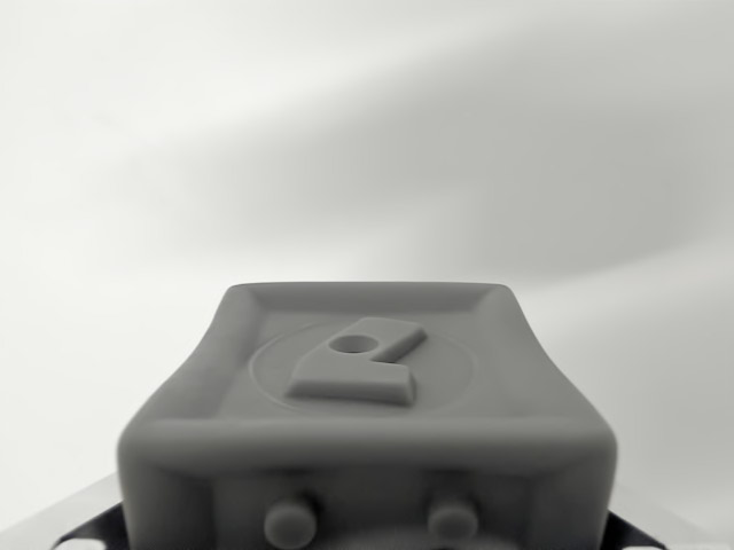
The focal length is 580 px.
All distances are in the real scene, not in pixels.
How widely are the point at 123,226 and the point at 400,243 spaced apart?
10.2cm

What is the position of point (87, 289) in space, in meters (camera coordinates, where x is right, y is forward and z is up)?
(-0.109, 0.222, -0.005)

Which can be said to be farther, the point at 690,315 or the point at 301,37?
the point at 690,315

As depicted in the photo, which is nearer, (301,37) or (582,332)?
(301,37)

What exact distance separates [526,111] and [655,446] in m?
0.14

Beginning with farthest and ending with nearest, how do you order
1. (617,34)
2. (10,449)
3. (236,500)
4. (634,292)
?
1. (10,449)
2. (634,292)
3. (617,34)
4. (236,500)

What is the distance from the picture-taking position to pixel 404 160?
0.21 meters

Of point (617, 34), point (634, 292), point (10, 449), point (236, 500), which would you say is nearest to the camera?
point (236, 500)

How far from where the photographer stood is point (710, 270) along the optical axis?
0.712 feet

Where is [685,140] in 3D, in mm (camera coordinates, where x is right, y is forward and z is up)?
(108, 204, 48)

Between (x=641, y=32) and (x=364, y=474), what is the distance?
186mm

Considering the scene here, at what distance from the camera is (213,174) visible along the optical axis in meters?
0.21

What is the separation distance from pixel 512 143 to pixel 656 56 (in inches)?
2.13

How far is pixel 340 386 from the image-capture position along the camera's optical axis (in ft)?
0.25

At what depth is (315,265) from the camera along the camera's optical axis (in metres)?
0.22

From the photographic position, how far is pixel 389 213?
0.21 meters

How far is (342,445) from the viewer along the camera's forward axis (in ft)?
0.22

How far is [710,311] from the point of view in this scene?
22.1cm

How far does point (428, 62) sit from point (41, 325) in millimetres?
175

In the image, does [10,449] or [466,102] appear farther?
[10,449]

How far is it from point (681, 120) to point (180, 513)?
0.20 metres

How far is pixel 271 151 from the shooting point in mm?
206

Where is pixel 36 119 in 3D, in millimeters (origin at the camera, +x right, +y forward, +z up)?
(-118, 204, 55)
